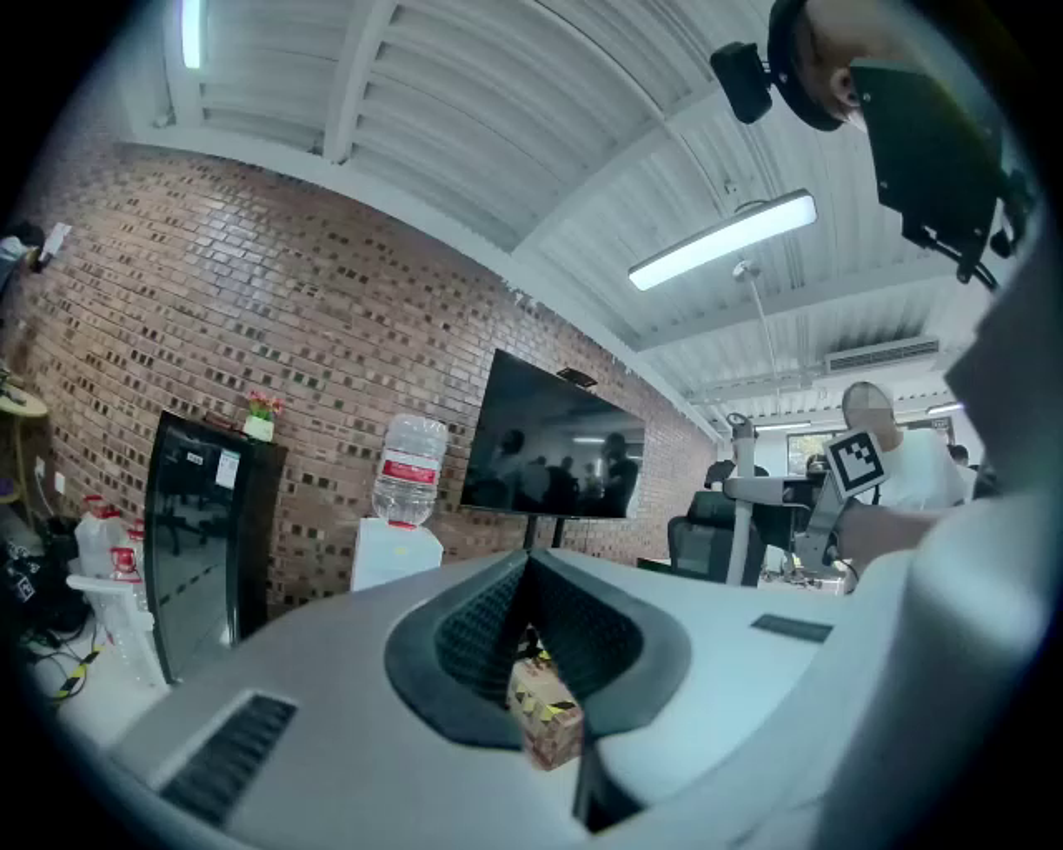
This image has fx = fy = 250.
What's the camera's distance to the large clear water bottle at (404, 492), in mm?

879 millimeters

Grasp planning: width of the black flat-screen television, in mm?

722 millimeters

